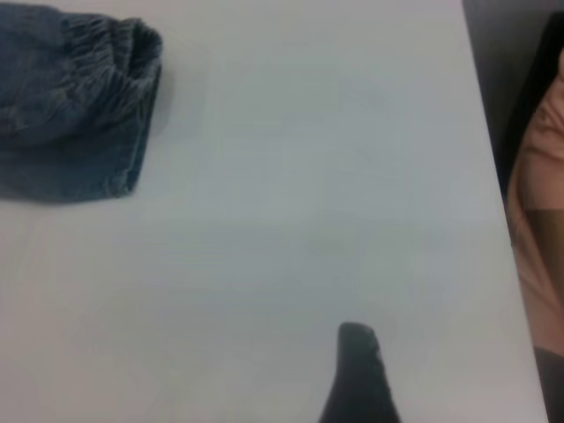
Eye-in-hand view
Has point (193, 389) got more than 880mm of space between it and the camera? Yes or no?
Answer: no
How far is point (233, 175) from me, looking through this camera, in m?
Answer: 0.444m
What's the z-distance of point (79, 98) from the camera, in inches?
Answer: 15.5in
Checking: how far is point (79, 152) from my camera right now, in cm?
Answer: 42.1cm
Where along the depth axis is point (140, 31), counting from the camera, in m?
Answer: 0.433m
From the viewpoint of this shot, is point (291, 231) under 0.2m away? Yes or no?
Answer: no
